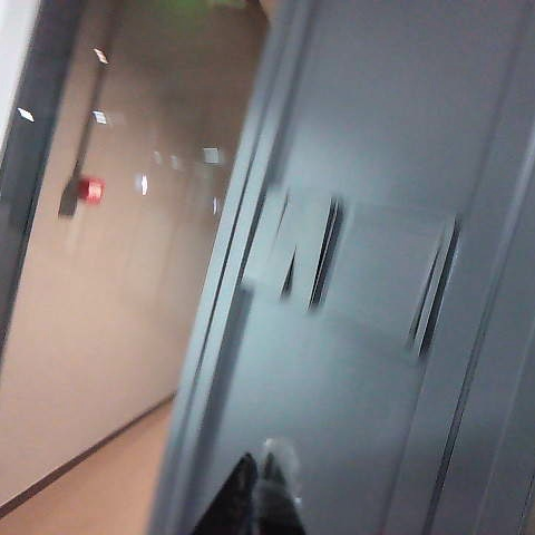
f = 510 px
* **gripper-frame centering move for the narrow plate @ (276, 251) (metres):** left: 0.02 / down: 0.12
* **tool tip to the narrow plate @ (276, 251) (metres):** 0.32
